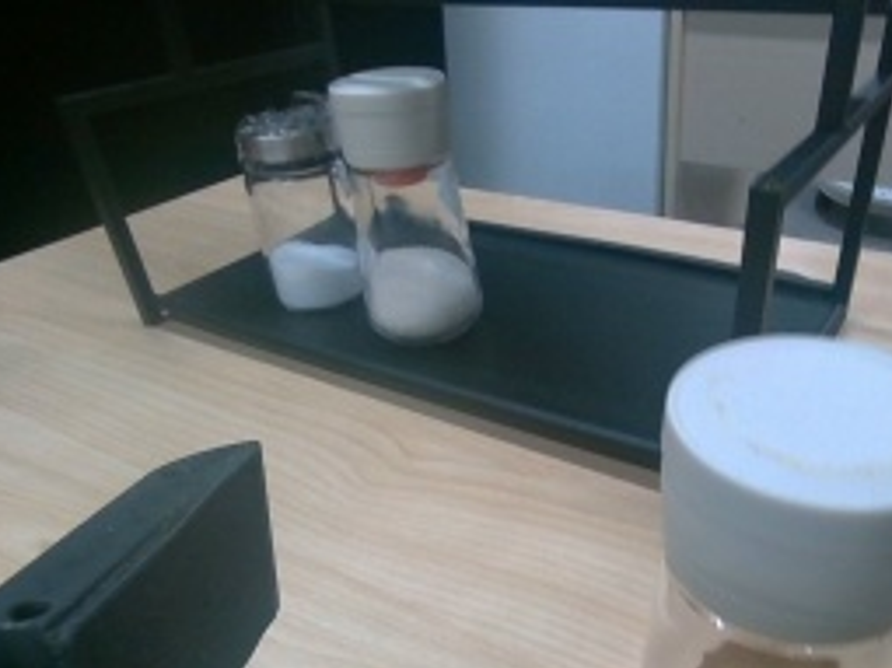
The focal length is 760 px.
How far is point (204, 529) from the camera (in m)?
0.08
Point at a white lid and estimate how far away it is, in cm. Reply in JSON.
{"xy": [823, 442], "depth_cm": 12.4}
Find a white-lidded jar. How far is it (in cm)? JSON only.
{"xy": [390, 103], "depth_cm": 37.1}
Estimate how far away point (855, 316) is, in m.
0.47
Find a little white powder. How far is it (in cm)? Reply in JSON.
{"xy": [421, 288], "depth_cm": 42.2}
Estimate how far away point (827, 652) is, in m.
0.14
